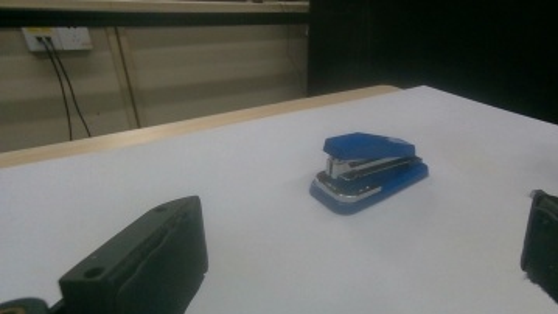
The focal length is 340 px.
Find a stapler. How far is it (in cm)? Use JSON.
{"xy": [376, 167], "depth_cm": 33.1}
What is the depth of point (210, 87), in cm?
158.5
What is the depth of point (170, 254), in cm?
7.2
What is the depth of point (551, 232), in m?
0.08
